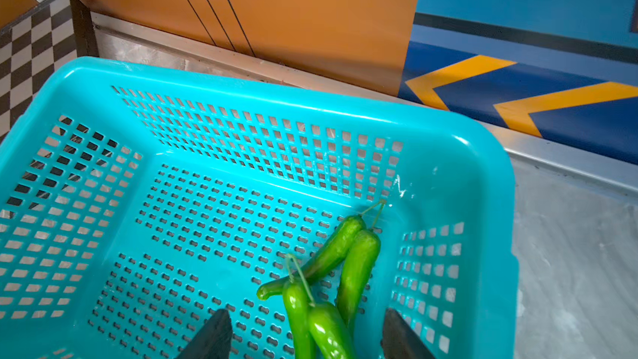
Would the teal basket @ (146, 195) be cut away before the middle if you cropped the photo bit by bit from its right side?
no
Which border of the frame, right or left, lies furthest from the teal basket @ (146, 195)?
right
